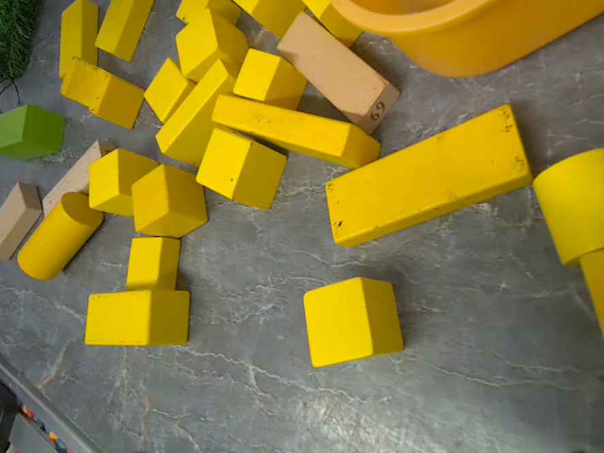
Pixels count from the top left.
1. If the yellow cylinder at x=587, y=193 and the long yellow bar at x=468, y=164 were both pushed leftward across the camera's view, which of the long yellow bar or the yellow cylinder at x=587, y=193 would be in the lead?
the long yellow bar
2. From the camera's view, which side of the yellow cylinder at x=587, y=193 should I push, left or right, to slide it toward the long yellow bar?
right
